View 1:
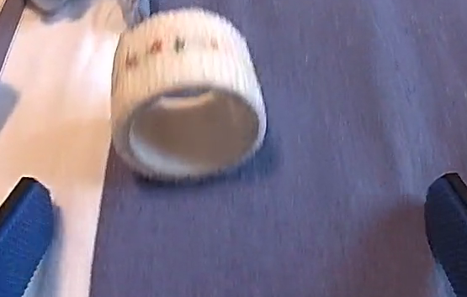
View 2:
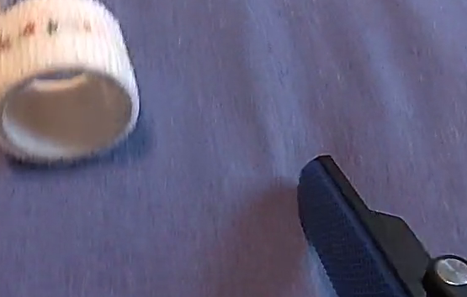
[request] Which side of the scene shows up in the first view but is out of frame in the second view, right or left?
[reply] Left
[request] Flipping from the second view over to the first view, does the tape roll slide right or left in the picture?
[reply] Right
